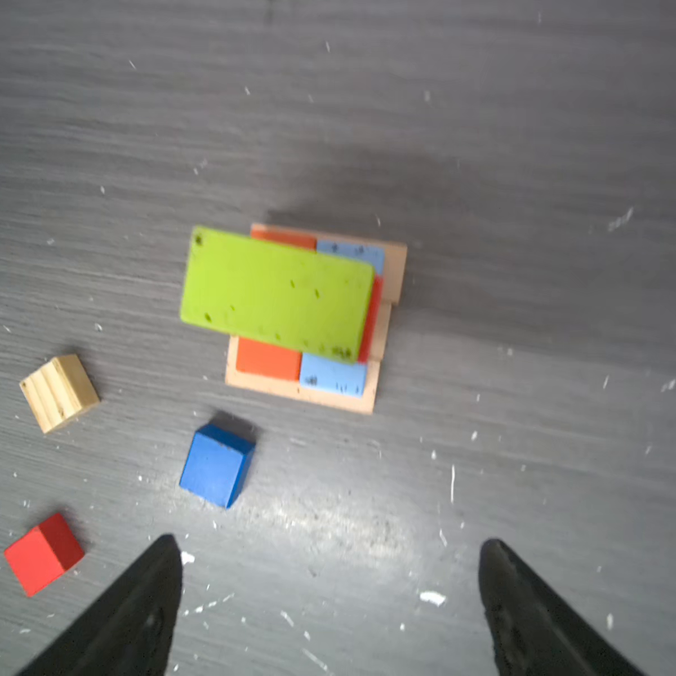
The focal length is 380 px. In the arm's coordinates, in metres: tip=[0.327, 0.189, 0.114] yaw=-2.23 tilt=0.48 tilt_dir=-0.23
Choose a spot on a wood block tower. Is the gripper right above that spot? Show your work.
Wood block tower: at (311, 327)
Spot straight below the gripper: (372, 437)
Error right in the picture ≈ -0.012 m
Error up in the picture ≈ 0.053 m
Picture right, in the arm's axes = (cos(yaw), sin(yaw)) = (cos(-2.23), sin(-2.23)) = (-0.612, -0.790)
Picture up, in the arm's axes = (-sin(yaw), cos(yaw)) = (0.790, -0.612)
Move = error right · picture right + error up · picture up = -0.012 · (-0.612, -0.790) + 0.053 · (0.790, -0.612) = (0.049, -0.023) m
Target = tip + move = (0.327, 0.189) + (0.049, -0.023) = (0.376, 0.166) m
Length of the move = √(0.049² + (-0.023)²) = 0.054 m
Lined up (within 0.02 m)? 0.054 ≥ 0.02, so no
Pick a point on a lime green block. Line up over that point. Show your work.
Lime green block: at (278, 292)
Spot straight below the gripper: (372, 437)
Error right in the picture ≈ -0.023 m
Error up in the picture ≈ 0.063 m
Picture right, in the arm's axes = (cos(yaw), sin(yaw)) = (cos(-2.23), sin(-2.23)) = (-0.612, -0.790)
Picture up, in the arm's axes = (-sin(yaw), cos(yaw)) = (0.790, -0.612)
Move = error right · picture right + error up · picture up = -0.023 · (-0.612, -0.790) + 0.063 · (0.790, -0.612) = (0.064, -0.020) m
Target = tip + move = (0.327, 0.189) + (0.064, -0.020) = (0.391, 0.169) m
Length of the move = √(0.064² + (-0.020)²) = 0.067 m
Already lined up (within 0.02 m)? 0.067 ≥ 0.02, so no
